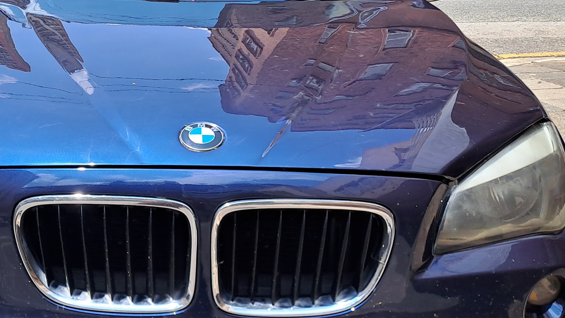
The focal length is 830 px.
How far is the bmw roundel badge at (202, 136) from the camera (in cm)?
151.0
